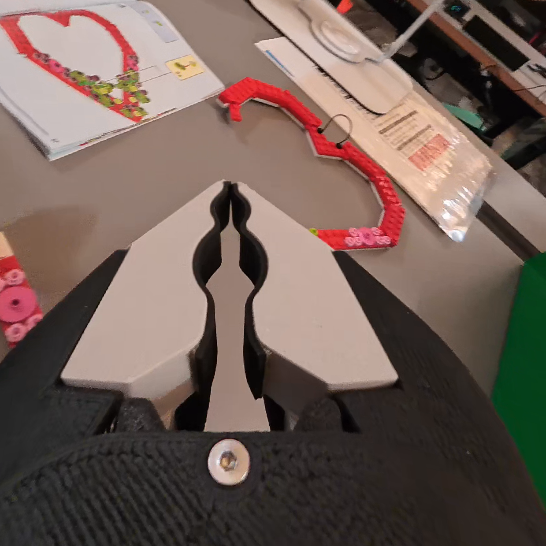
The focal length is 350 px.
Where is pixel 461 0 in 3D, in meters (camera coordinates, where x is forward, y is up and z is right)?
(1.290, 1.041, 0.708)

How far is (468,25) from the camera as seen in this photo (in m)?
1.294

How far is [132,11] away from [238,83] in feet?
0.365

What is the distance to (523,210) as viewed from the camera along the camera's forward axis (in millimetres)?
479

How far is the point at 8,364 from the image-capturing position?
0.215 feet

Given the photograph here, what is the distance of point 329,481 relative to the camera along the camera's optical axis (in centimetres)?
5.5

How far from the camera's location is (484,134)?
5.617 ft

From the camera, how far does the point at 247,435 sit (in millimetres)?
58

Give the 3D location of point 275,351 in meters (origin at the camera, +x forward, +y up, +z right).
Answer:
(0.074, -0.014, 0.000)

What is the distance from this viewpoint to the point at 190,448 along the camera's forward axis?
0.055 m

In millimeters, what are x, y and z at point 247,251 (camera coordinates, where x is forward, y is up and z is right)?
(106, 7, -9)

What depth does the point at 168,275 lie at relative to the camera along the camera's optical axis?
87 millimetres

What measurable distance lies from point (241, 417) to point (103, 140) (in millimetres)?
185

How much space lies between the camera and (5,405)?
6.0 centimetres
